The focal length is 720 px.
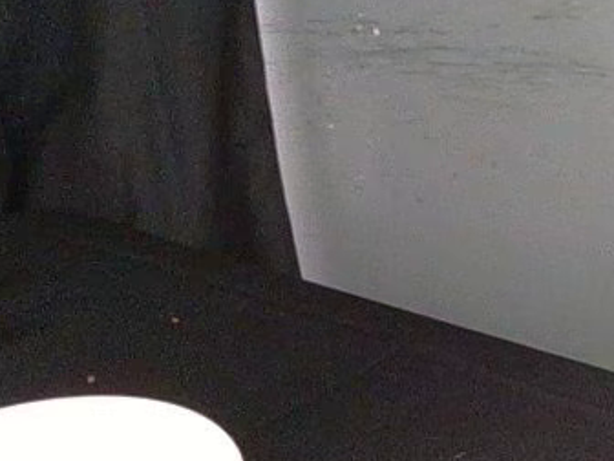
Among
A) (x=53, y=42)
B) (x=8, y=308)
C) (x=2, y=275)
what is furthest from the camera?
(x=53, y=42)

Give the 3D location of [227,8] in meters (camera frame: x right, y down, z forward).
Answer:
(-0.088, -0.256, 0.885)

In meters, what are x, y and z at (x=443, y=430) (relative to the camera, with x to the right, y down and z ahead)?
(0.071, 0.104, 0.362)

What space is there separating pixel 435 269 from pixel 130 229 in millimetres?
355

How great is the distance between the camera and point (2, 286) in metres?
0.636

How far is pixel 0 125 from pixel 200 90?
8.71 inches

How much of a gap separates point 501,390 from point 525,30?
1.454 ft

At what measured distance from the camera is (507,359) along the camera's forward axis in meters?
0.413

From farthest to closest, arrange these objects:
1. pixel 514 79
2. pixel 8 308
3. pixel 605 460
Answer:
pixel 514 79 > pixel 8 308 > pixel 605 460

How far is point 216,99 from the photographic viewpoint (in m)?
0.915

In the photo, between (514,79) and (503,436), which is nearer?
(503,436)

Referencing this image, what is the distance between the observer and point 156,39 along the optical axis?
0.909 meters

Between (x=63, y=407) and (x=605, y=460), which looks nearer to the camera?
(x=63, y=407)

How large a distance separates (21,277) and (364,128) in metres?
0.430

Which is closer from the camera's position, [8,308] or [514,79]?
[8,308]

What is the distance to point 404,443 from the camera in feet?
1.177

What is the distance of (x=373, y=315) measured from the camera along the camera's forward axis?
0.495 metres

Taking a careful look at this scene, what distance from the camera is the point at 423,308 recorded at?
900mm

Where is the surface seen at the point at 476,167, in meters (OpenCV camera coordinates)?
(0.188, -0.070, 0.789)

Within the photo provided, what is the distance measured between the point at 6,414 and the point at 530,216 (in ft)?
1.982

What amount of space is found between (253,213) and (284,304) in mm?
395

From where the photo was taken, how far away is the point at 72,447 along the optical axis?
0.855ft

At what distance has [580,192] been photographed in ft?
2.299
